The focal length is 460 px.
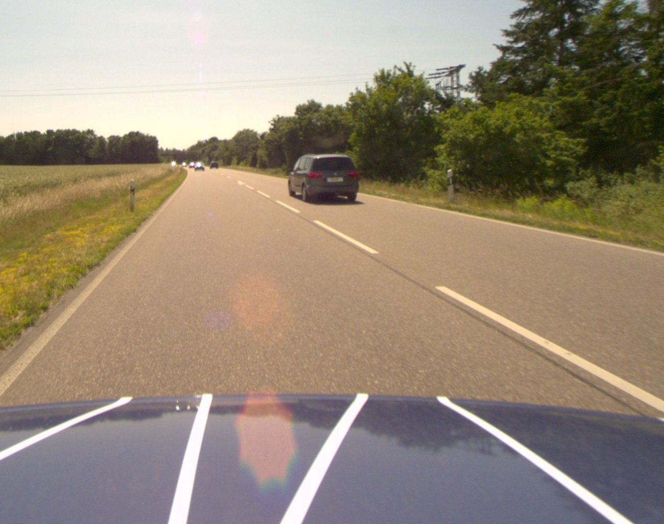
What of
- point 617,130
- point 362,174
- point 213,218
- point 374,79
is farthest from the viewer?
point 374,79

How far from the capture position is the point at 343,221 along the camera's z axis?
12.4 m

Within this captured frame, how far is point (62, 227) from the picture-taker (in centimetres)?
1097

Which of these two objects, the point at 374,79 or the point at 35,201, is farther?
the point at 374,79

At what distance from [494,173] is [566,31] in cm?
1406

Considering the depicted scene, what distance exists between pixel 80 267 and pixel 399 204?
1204 centimetres

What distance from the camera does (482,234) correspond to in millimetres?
10759

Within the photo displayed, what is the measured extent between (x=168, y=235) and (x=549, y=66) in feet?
79.5

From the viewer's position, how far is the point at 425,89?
91.7 feet

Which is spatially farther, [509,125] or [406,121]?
[406,121]

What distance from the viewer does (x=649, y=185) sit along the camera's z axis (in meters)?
20.1

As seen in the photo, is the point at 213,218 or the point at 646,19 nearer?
the point at 213,218

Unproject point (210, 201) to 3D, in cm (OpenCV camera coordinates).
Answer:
(-494, -234, 1815)

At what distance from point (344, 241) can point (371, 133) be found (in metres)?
20.3

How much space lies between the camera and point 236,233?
34.0 feet

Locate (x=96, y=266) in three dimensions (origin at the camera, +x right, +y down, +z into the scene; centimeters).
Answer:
(-365, 15, 669)

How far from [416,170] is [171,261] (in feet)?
71.2

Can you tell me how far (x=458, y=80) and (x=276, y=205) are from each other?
97.2ft

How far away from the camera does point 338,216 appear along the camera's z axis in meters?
13.6

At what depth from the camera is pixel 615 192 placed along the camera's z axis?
896 inches

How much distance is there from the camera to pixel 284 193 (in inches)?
866

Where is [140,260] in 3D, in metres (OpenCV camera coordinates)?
(-3.27, 0.05, 7.50)

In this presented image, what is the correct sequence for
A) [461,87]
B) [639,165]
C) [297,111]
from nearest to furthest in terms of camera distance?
[639,165], [461,87], [297,111]
